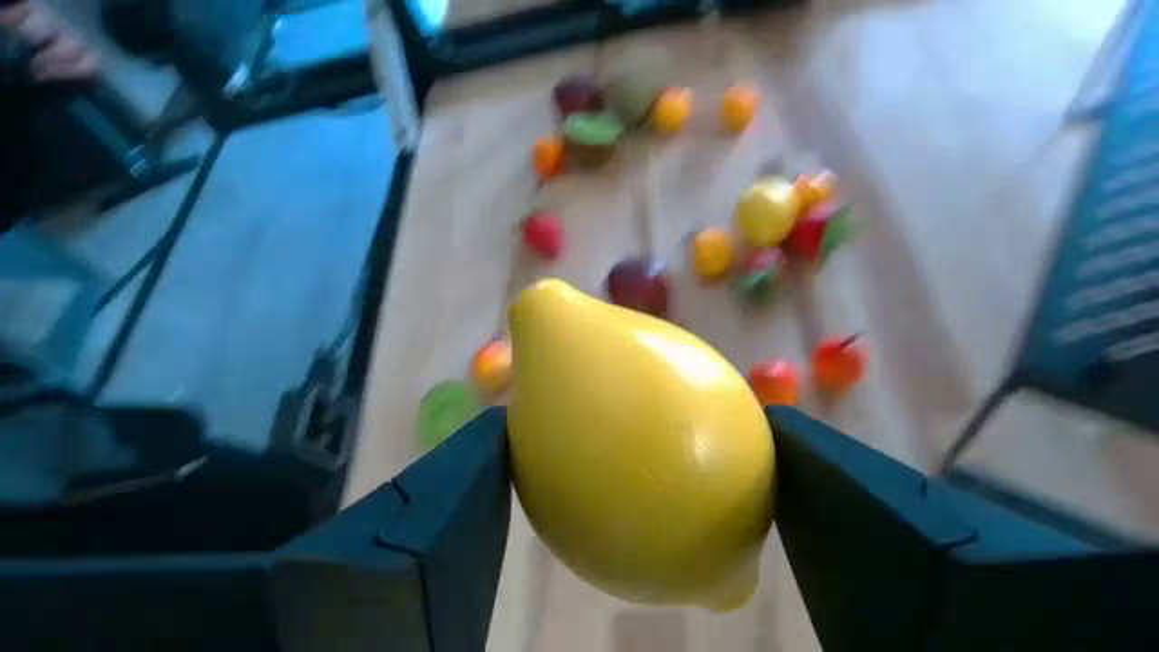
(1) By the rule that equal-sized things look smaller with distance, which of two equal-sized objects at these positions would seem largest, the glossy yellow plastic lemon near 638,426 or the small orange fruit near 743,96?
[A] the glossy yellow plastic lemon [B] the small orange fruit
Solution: [A] the glossy yellow plastic lemon
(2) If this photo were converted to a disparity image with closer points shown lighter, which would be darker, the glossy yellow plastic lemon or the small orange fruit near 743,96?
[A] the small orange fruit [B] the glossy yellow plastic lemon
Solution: [A] the small orange fruit
